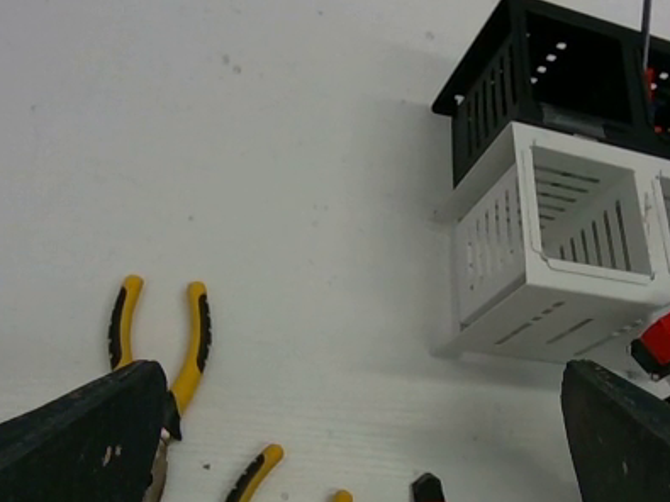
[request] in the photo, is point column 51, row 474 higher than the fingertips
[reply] No
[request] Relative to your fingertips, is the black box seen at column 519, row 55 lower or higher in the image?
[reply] Higher
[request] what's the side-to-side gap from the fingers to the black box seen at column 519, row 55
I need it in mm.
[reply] Right 89 mm
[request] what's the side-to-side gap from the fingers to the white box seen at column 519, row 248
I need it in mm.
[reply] Right 78 mm
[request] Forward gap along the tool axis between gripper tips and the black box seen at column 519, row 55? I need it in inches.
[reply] Roughly 11.8 in
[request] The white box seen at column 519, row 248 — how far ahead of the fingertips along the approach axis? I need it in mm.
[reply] Roughly 170 mm
